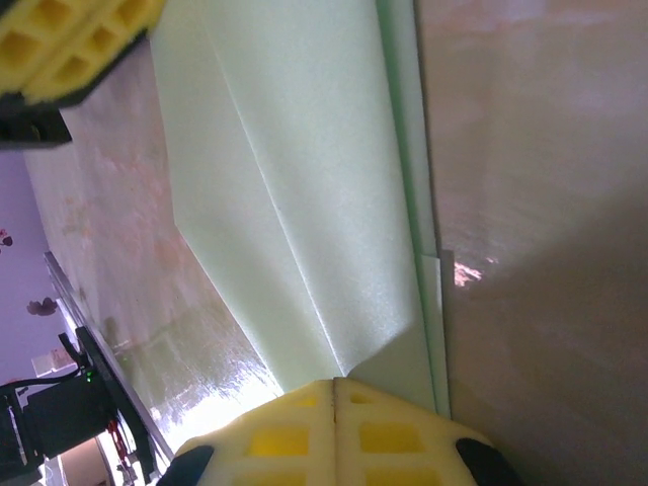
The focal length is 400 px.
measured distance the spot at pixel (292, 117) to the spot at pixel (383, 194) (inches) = 1
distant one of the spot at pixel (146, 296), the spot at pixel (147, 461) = spot at pixel (147, 461)
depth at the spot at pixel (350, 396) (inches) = 3
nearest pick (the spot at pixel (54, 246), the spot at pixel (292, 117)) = spot at pixel (292, 117)
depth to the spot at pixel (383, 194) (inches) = 3
